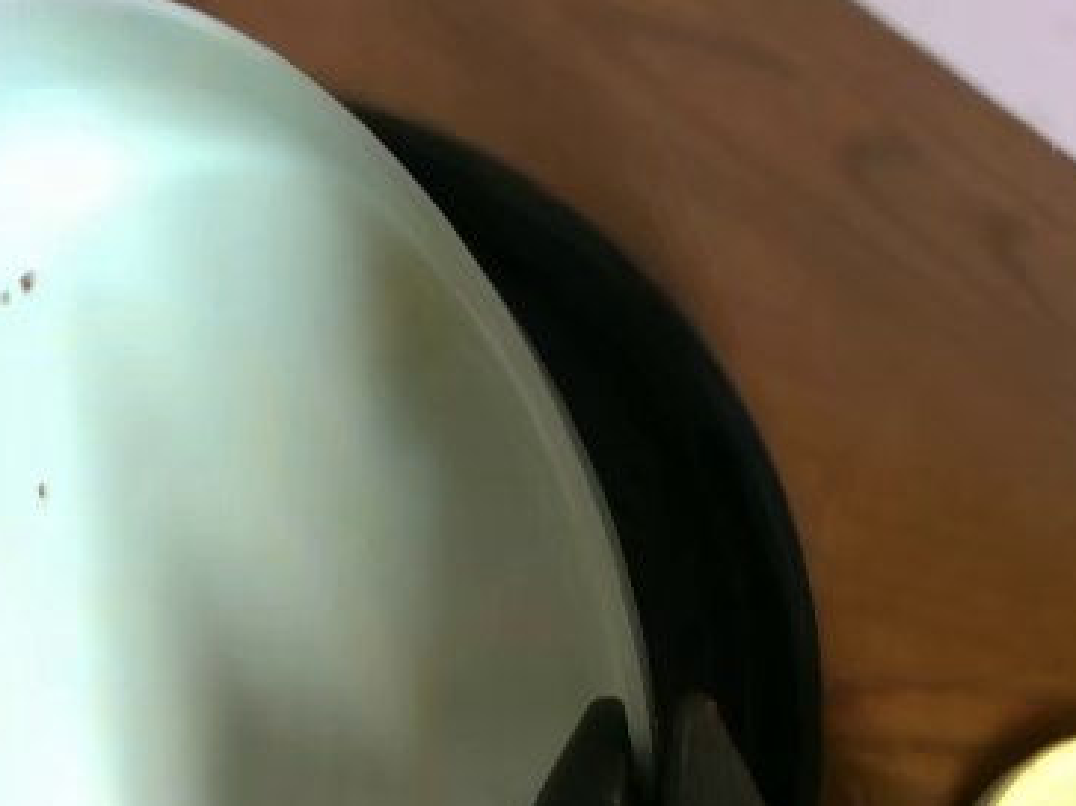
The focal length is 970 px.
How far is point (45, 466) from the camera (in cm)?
14.4
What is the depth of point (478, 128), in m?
0.36
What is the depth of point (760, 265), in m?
0.41
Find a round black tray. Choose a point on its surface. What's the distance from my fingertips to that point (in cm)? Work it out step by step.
Where the fingertips would meet: pixel (635, 781), depth ≈ 9.5 cm
Round black tray: pixel (662, 422), depth ≈ 35.4 cm
Ahead = object depth - fingertip depth = 35.4 - 9.5 = 25.9 cm
Right of the fingertips ≈ 0.9 cm
Down from the fingertips ≈ -3.7 cm
Distance = √(ahead² + right² + down²) = √(25.9² + 0.9² + (-3.7)²) = 26.2 cm
